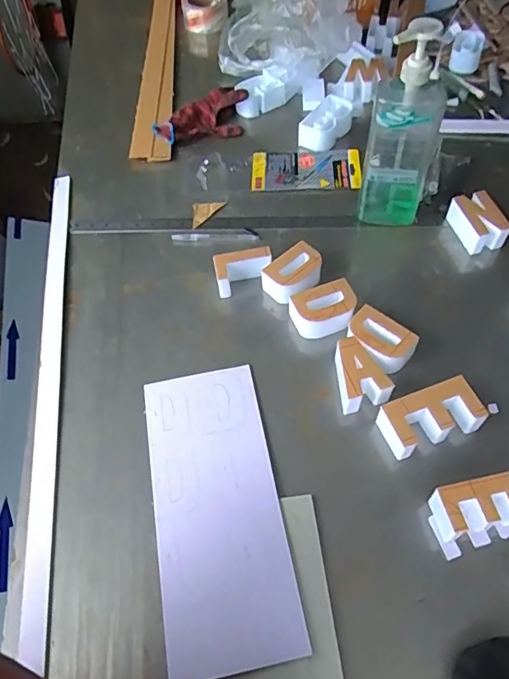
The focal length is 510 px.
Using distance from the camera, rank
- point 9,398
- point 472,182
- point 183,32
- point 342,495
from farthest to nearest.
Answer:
point 9,398, point 183,32, point 472,182, point 342,495

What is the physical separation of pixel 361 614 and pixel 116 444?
33.4 cm

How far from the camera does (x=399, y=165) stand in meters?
0.76

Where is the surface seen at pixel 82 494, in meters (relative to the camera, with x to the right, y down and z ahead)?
(-0.200, 0.180, 0.596)

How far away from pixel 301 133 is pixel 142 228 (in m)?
0.33

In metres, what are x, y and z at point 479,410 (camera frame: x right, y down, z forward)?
(0.262, 0.083, 0.599)

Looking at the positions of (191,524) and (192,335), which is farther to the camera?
(192,335)

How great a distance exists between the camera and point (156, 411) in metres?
0.64

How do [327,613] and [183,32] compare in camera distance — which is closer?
[327,613]

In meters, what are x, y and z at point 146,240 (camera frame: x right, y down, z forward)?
(-0.174, -0.159, 0.824)

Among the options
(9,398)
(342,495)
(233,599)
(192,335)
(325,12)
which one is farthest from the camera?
(9,398)

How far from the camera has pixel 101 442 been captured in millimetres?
626

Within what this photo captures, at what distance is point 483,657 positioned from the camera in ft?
1.57

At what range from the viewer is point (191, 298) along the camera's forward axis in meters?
0.74

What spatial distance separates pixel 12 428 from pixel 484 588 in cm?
128.4

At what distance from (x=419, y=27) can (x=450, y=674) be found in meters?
0.70

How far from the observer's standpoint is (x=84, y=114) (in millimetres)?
1010

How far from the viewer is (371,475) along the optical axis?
60.2 cm

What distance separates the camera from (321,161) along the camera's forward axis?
90.4 centimetres

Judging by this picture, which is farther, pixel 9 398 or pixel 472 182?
pixel 9 398

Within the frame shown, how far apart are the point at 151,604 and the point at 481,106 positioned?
1.01m

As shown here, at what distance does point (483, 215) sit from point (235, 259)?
1.241 feet

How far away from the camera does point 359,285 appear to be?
853 millimetres
